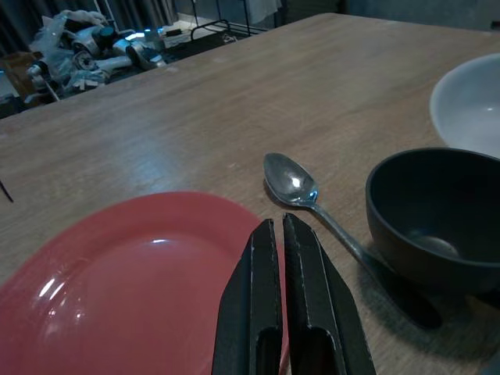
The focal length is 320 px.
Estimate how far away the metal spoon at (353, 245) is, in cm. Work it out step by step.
Real size ≈ 18.7 cm
Endpoints: (265, 157), (435, 328)
Size in the image = √((435 - 265)² + (328 - 157)²) = 241 px
Distance from the camera = focal length · real size / size in the image = 320 · 18.7 / 241 = 24.8 cm
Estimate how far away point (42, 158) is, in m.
0.395
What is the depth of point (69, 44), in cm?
142.7
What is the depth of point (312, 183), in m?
0.271
